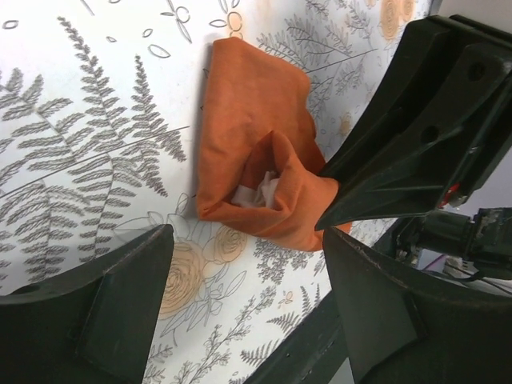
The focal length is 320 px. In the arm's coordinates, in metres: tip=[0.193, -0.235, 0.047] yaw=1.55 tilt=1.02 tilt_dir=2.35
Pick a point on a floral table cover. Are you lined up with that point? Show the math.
Floral table cover: at (104, 76)
Going straight down, the gripper lands at: (226, 226)
Gap right in the image ≈ -0.048 m
Gap up in the image ≈ 0.068 m
Image right, in the arm's axes = (cos(yaw), sin(yaw)) = (cos(1.55), sin(1.55)) = (0.021, 1.000)
Image up, in the arm's axes = (-sin(yaw), cos(yaw)) = (-1.000, 0.021)
Move = gap right × image right + gap up × image up = -0.048 × (0.021, 1.000) + 0.068 × (-1.000, 0.021) = (-0.069, -0.047) m
Goal = tip + move = (0.193, -0.235) + (-0.069, -0.047) = (0.124, -0.282) m
Distance to move = √((-0.069)² + (-0.047)²) = 0.083 m
Lined up (within 0.02 m)? 0.083 ≥ 0.02, so no
